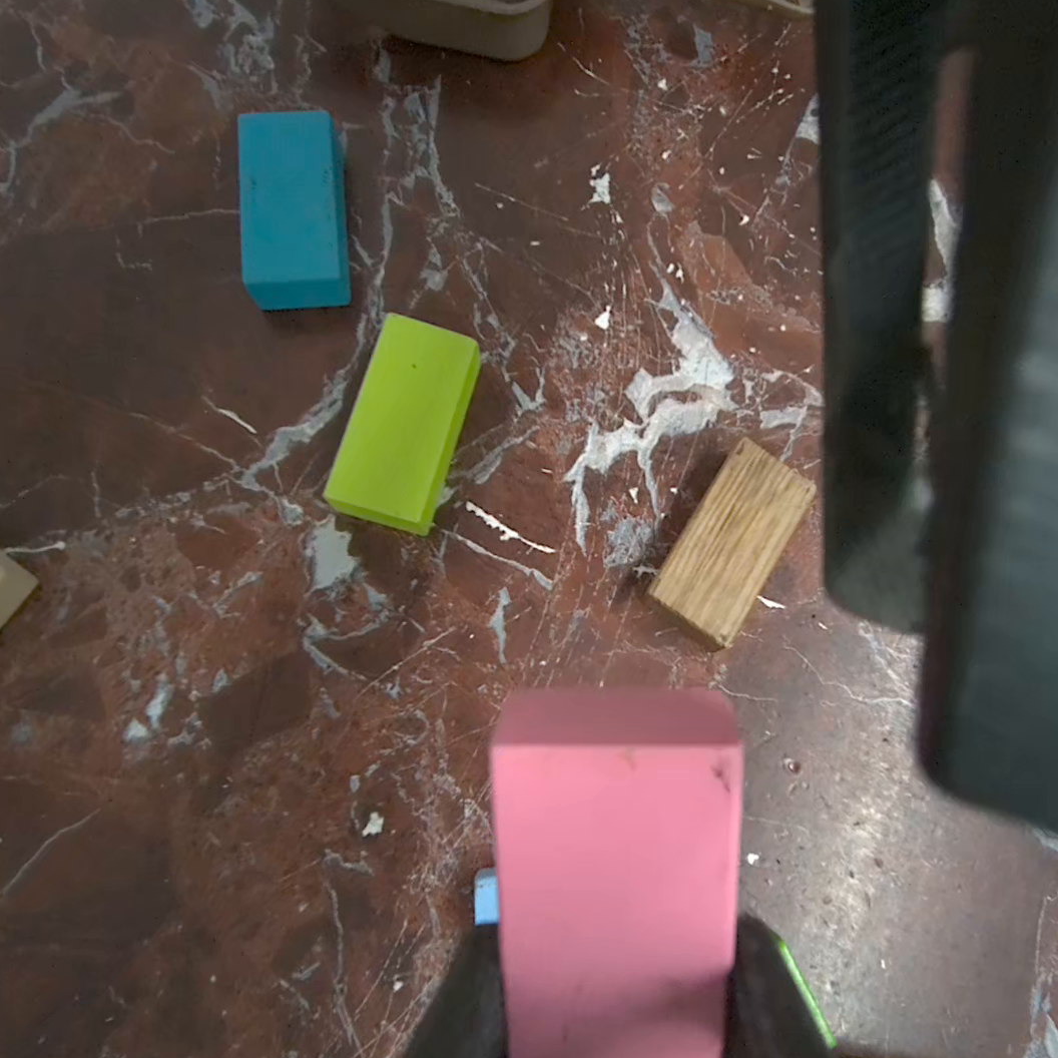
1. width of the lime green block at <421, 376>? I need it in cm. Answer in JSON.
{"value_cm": 3.3}
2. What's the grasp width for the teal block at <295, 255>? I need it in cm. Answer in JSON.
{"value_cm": 3.3}
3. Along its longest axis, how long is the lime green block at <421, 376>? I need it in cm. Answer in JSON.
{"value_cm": 6.2}
